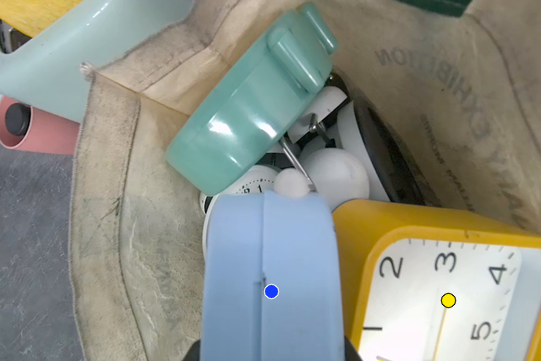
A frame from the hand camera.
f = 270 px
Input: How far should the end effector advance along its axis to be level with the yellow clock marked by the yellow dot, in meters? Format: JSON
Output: {"estimate_m": 0.030}
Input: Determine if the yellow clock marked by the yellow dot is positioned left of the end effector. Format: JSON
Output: {"estimate": false}
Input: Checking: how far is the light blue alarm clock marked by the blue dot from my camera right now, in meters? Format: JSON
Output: {"estimate_m": 0.075}
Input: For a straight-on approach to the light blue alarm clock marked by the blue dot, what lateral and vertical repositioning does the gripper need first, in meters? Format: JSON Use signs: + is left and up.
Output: {"left_m": 0.000, "up_m": 0.033}
